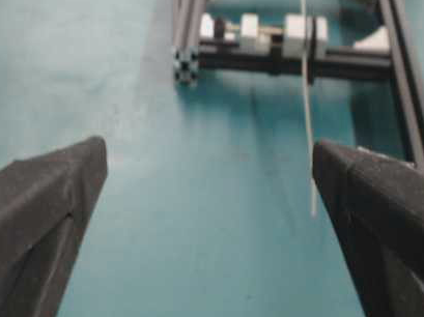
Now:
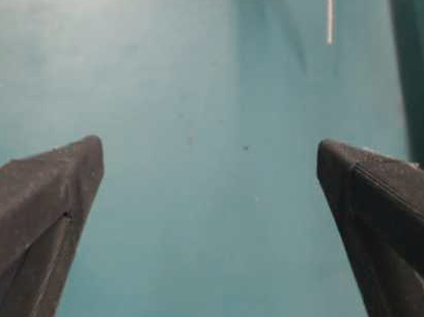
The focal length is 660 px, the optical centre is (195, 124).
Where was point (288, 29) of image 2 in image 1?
[280, 203]
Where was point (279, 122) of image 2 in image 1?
[271, 278]
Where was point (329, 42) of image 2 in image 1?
[313, 215]
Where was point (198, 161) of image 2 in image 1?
[207, 306]
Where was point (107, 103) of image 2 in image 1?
[137, 257]
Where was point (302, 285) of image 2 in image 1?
out of view
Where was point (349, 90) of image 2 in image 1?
[327, 254]
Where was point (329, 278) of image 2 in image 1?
out of view
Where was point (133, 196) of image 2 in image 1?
out of view
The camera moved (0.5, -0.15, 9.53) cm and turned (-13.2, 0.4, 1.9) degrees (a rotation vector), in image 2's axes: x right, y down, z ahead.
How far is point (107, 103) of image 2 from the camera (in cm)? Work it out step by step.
Match in image 1: (137, 257)
Lens distortion: small
Corrected for the turn = (137, 257) rotated by (13.2, -0.4, -1.9) degrees = (135, 105)
Disparity in x = 135 - 107 = 28 px
Pixels from centre = 135 - 195 = -60 px
Depth = (focal length * move right - pixels from centre * move ahead) / disparity = (660 * 0.5 - (-60) * 9.53) / 28 = (330 - (-571.8)) / 28 = 901.8 / 28 = 32.2 cm
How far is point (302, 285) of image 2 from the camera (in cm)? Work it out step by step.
Match in image 1: out of view, so can't triangulate
Estimated depth ≈ 26.5 cm
